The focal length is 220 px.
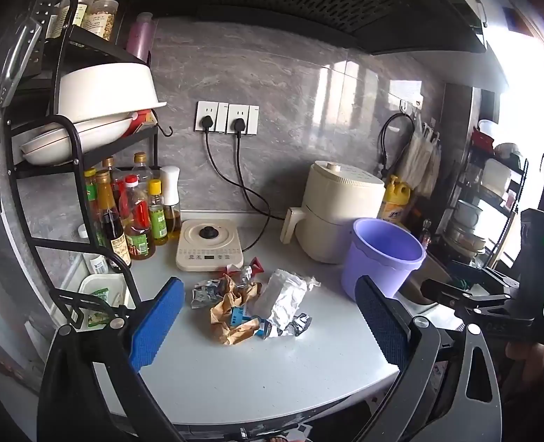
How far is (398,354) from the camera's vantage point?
6.4cm

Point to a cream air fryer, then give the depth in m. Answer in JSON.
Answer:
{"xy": [339, 215], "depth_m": 0.521}

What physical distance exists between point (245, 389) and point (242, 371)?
0.118 ft

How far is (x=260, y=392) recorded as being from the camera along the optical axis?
0.27 meters

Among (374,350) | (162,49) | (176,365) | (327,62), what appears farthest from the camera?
(327,62)

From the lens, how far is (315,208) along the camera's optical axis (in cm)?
56.5

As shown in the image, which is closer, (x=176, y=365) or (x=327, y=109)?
(x=176, y=365)

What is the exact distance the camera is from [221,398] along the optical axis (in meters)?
0.24

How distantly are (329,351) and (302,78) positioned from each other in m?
0.70

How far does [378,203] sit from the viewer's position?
21.18 inches

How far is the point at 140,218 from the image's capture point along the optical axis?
1.479ft

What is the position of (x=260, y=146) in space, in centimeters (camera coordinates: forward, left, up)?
(61.3, 3.3, 22.2)

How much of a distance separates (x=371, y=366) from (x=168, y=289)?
419 millimetres

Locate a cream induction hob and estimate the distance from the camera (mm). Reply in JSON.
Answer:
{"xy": [209, 250], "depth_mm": 537}

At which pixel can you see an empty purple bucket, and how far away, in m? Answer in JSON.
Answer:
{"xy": [384, 257], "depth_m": 0.379}

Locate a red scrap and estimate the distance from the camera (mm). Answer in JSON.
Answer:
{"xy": [257, 265], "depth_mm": 531}

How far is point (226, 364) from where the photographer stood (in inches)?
12.02

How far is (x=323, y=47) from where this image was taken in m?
0.49

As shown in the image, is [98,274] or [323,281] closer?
[98,274]

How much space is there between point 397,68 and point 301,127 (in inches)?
19.20

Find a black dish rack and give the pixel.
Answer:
(78, 153)

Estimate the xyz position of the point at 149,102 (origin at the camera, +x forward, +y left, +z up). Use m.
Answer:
(0.236, 0.173, 0.168)
